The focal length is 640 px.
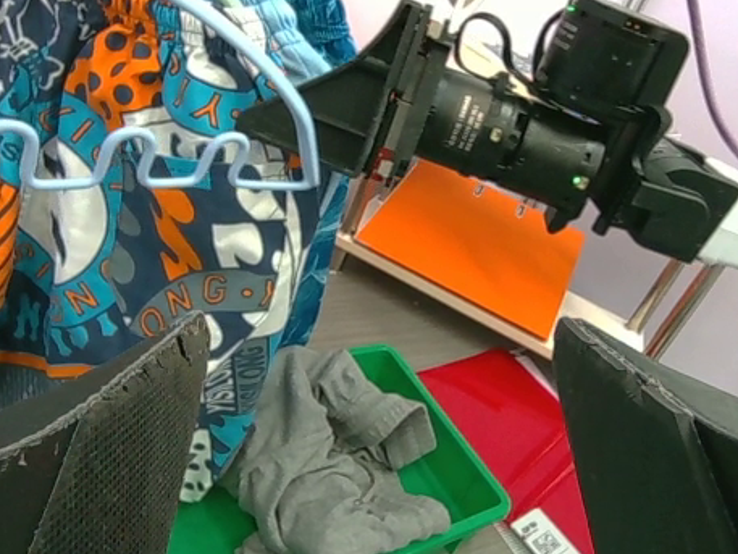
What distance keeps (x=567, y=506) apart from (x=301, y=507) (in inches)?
13.77

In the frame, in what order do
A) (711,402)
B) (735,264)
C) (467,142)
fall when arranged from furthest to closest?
(735,264), (467,142), (711,402)

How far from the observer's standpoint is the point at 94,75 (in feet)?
1.226

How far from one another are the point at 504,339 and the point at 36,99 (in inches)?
28.87

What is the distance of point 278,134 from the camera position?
0.355 metres

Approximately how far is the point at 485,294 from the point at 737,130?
1.712 feet

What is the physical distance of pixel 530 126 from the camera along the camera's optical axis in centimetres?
34.7

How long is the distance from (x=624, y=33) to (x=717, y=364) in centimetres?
83.1

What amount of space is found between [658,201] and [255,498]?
0.386 metres

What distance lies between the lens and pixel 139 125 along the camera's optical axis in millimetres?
376

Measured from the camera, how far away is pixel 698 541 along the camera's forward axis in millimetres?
82

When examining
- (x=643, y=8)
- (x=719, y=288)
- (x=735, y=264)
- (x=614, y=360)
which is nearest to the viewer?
(x=614, y=360)

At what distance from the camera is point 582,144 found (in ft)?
1.145

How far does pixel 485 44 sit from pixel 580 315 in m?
0.442

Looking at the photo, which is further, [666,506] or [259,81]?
[259,81]

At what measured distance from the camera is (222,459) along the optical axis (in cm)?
50.3

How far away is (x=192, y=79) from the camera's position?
36.0 cm

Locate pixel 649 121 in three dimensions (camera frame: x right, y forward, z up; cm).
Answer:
(15.8, 34.3, 8.7)

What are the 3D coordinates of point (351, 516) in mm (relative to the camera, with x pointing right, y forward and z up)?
(-14, 529, -195)

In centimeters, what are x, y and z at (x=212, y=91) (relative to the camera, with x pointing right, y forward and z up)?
(-8.9, 36.1, 10.6)

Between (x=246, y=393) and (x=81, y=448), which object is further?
(x=246, y=393)

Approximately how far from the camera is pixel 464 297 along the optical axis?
90.1 centimetres

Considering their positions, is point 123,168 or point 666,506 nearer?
point 666,506
